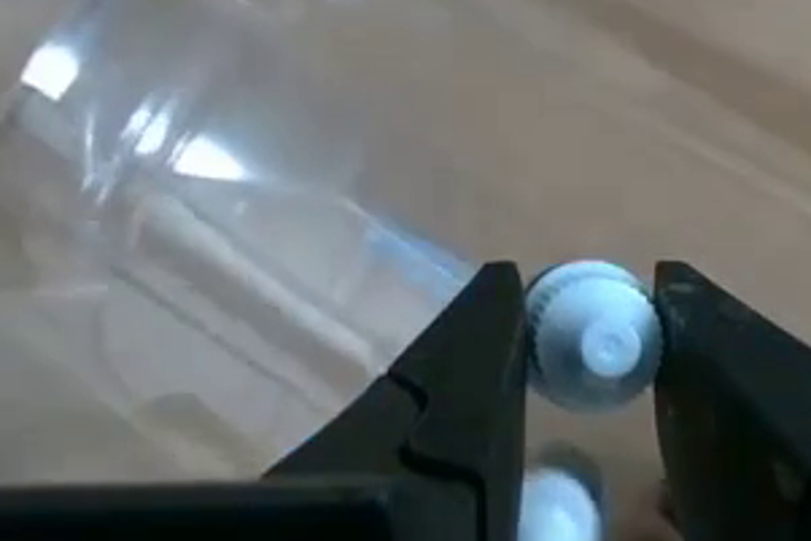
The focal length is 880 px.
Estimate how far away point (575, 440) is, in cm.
18.5
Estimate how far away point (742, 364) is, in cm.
7.6
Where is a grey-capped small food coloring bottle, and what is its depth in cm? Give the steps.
Position in the image: (588, 302)
Opposite edges: (590, 261), (600, 408)
Size in pixels = √((600 − 590)² + (408 − 261)²) = 147 px
Physical size ≈ 1.7 cm
Depth = focal length × physical size / size in pixels = 880 × 1.7 / 147 = 10.2 cm
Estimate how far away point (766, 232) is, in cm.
18.5
